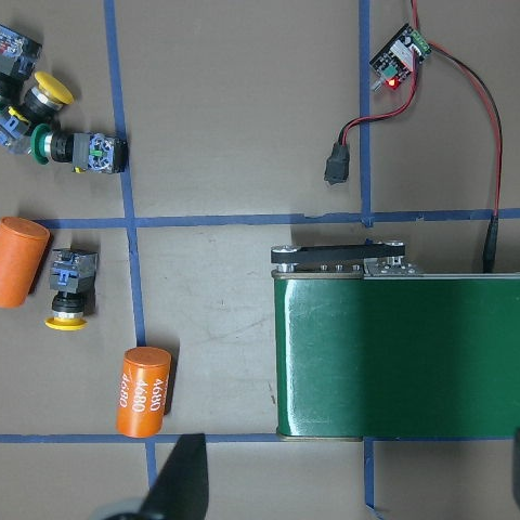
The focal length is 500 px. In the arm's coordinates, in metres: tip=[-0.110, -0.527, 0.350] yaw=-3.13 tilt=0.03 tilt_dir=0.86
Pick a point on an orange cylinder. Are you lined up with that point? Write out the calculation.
Orange cylinder: at (18, 243)
Where the gripper would land: (340, 283)
Error right in the image: about -0.307 m
Error up in the image: about 0.039 m
Image right, in the arm's axes = (cos(yaw), sin(yaw)) = (cos(-3.13), sin(-3.13)) = (-1.000, -0.012)
Image up, in the arm's axes = (-sin(yaw), cos(yaw)) = (0.012, -1.000)
Move = error right * image right + error up * image up = -0.307 * (-1.000, -0.012) + 0.039 * (0.012, -1.000) = (0.307, -0.035) m
New position = tip + move = (-0.110, -0.527) + (0.307, -0.035) = (0.197, -0.562) m
Length of the move = sqrt(0.307^2 + (-0.035)^2) = 0.309 m
Lined up (within 0.02 m)? 0.309 >= 0.02, so no
